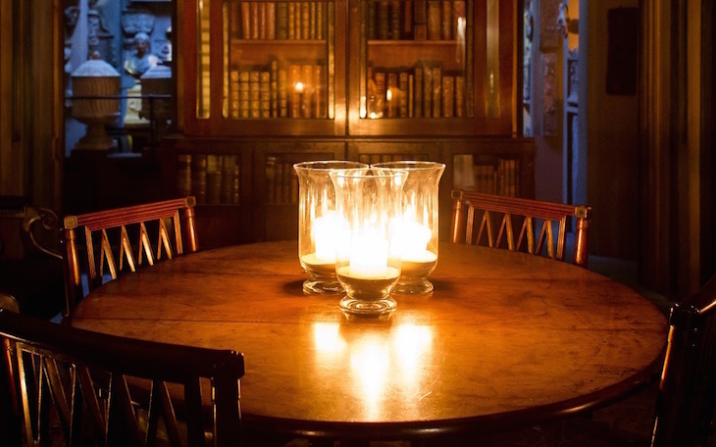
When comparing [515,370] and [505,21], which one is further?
[505,21]

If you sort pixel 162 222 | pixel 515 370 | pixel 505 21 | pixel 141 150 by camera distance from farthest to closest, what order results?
pixel 141 150 → pixel 505 21 → pixel 162 222 → pixel 515 370

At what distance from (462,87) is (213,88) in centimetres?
119

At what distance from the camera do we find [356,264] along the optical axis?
5.00ft

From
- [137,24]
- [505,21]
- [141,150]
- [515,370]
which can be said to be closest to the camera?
[515,370]

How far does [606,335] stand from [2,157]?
3.43 m

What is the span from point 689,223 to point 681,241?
120 mm

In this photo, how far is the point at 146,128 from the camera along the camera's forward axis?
299 inches

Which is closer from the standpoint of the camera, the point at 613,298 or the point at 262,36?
the point at 613,298

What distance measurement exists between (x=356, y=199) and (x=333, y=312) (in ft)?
0.72

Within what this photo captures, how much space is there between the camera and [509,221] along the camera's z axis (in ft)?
7.94

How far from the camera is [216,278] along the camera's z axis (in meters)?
1.88

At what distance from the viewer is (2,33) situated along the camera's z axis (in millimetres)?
4117

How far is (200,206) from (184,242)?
5.74 feet

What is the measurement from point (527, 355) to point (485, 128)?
2962mm

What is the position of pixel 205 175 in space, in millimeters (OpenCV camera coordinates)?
(-724, -226, 4172)

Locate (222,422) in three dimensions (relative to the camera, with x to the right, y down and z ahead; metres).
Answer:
(-0.13, 0.19, 0.84)

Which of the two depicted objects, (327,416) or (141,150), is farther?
(141,150)

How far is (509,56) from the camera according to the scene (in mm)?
4148

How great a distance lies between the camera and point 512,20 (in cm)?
414

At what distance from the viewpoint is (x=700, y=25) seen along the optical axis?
4086 mm

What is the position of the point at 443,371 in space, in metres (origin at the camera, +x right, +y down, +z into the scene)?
(0.12, 0.21, 1.24)

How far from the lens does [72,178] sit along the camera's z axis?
6059mm
